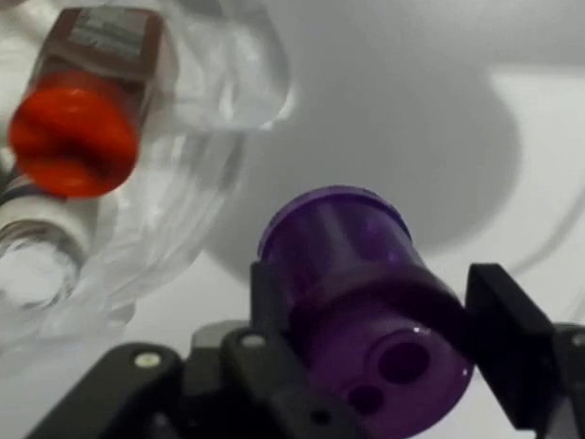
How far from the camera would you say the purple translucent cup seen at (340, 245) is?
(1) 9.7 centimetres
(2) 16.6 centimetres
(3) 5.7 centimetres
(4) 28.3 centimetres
2
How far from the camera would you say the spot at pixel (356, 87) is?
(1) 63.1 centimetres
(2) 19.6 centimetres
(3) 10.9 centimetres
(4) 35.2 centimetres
4
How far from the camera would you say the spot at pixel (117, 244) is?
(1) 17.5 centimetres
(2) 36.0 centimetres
2
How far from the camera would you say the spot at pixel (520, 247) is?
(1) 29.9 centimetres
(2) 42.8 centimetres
2
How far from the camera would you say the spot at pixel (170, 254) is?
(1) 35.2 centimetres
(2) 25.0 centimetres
1
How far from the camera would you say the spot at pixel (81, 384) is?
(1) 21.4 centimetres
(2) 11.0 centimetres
2
